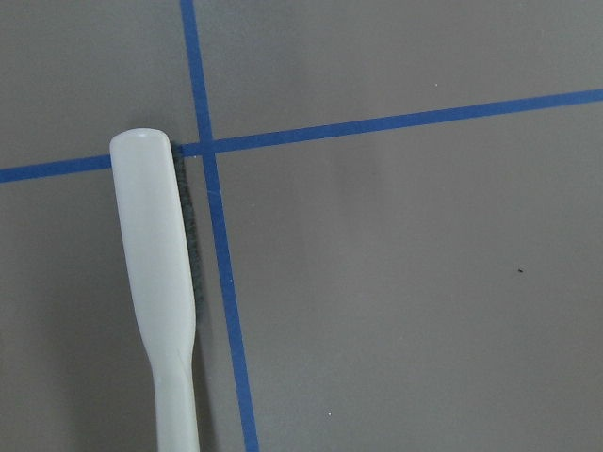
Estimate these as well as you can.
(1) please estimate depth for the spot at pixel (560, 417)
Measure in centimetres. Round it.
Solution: 35 centimetres
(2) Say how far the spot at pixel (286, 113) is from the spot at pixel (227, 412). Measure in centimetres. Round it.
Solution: 23 centimetres
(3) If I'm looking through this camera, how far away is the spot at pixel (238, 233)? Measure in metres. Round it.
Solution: 0.33 metres
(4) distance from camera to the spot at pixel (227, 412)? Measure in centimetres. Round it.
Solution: 33 centimetres
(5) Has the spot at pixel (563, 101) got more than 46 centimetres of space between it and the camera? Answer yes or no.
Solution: No
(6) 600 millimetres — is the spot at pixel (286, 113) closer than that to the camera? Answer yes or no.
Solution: Yes
